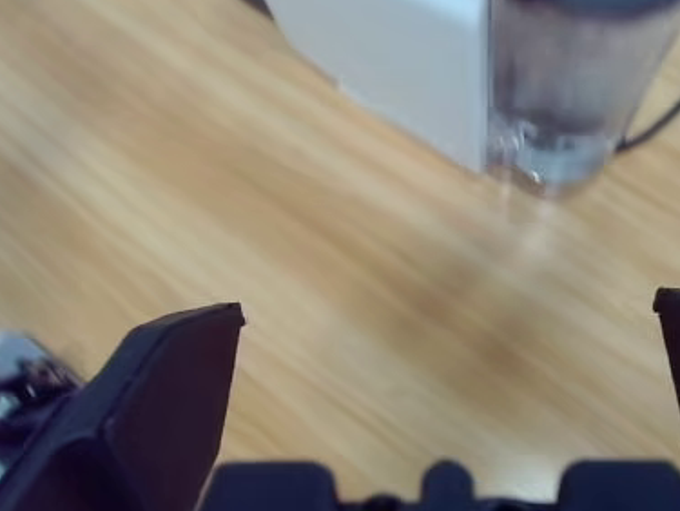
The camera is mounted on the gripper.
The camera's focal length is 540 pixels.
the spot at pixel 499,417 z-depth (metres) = 0.312
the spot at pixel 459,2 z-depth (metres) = 0.236
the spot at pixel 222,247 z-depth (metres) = 0.396
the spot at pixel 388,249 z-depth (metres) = 0.366
